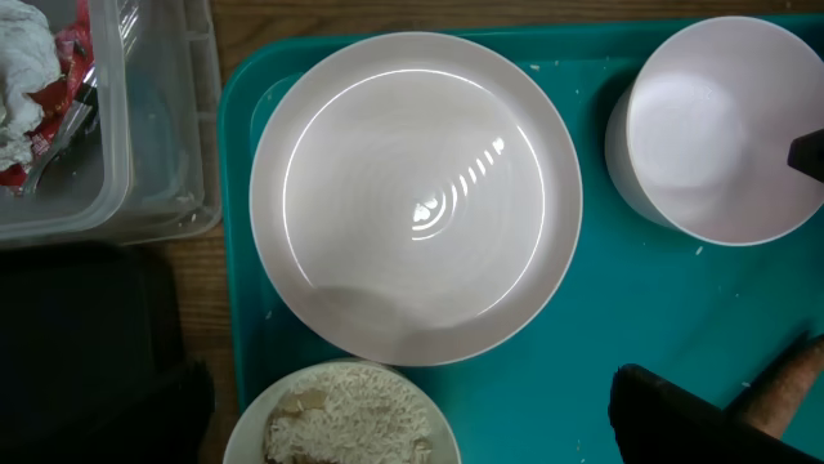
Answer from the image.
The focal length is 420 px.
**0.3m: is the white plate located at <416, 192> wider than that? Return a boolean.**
false

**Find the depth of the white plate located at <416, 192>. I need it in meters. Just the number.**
0.251

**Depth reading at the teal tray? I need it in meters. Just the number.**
0.264

